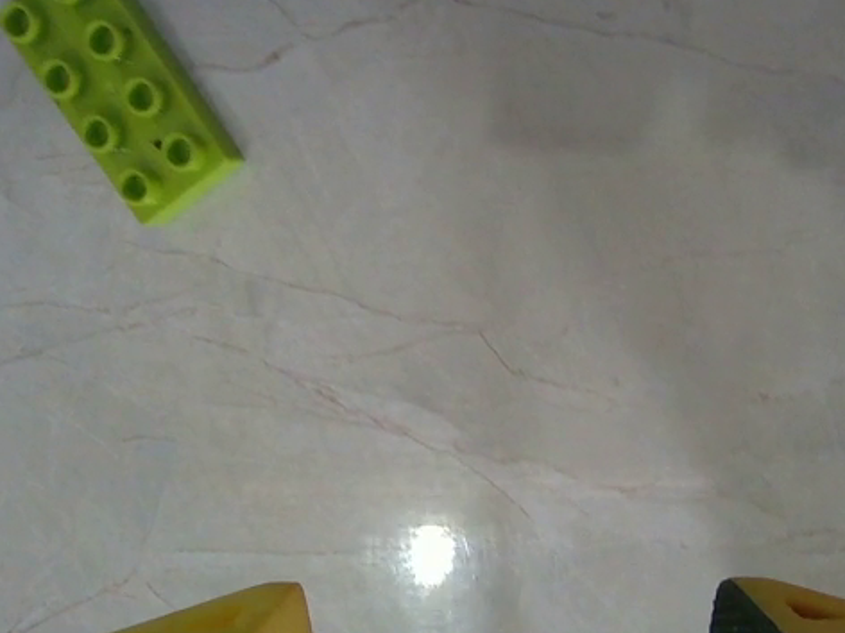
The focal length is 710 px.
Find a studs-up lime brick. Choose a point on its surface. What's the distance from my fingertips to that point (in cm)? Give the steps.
Where the fingertips would meet: pixel (511, 619), depth ≈ 9.3 cm
Studs-up lime brick: pixel (76, 22), depth ≈ 17.5 cm
Ahead = object depth - fingertip depth = 17.5 - 9.3 = 8.2 cm
Right of the fingertips ≈ -10.8 cm
Down from the fingertips ≈ -11.9 cm
Straight-line distance = sqrt(ahead^2 + right^2 + down^2) = sqrt(8.2^2 + (-10.8)^2 + (-11.9)^2) = 18.0 cm
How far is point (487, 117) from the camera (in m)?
0.179
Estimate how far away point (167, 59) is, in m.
0.179
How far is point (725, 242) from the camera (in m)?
0.179
